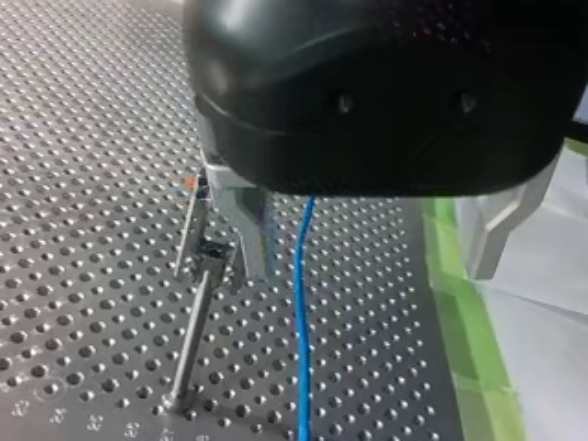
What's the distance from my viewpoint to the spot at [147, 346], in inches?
14.3 inches or so.
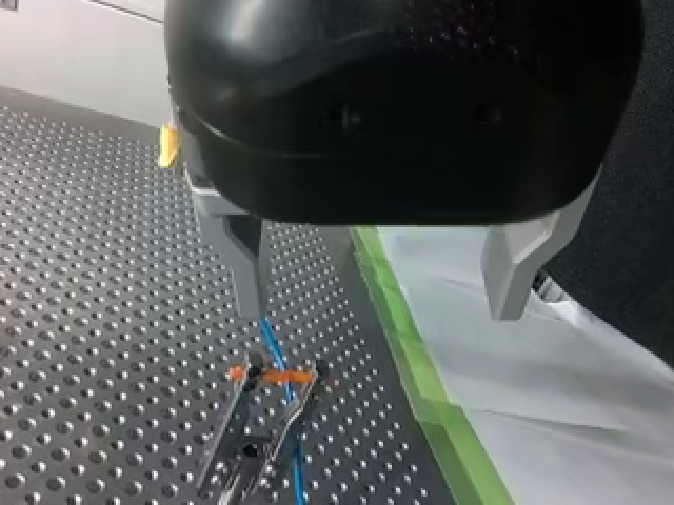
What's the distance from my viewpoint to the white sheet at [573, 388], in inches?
25.2 inches or so.
